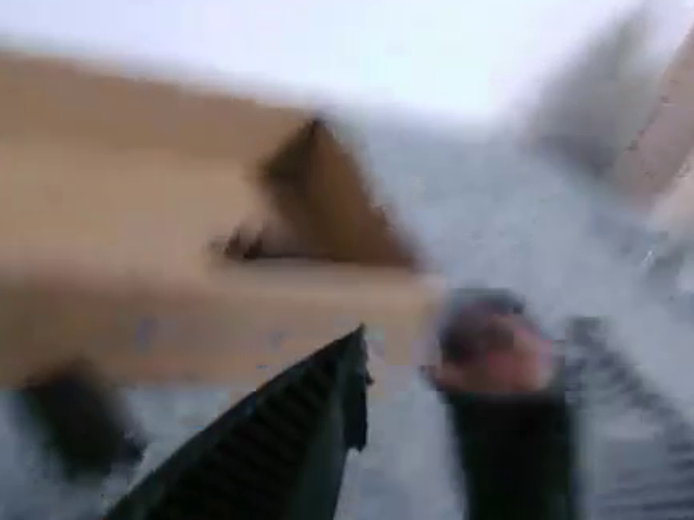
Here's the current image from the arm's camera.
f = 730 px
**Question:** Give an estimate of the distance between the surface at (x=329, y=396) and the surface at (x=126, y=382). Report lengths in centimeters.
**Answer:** 14.9 cm

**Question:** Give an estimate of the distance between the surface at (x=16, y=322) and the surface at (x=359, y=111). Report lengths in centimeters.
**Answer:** 34.0 cm

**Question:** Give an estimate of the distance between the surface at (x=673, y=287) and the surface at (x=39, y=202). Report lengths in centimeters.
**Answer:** 36.6 cm

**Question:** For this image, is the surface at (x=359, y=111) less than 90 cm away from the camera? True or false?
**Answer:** true

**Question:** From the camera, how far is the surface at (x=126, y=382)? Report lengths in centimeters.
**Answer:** 24.3 cm

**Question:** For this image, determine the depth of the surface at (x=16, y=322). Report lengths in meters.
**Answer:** 0.213 m

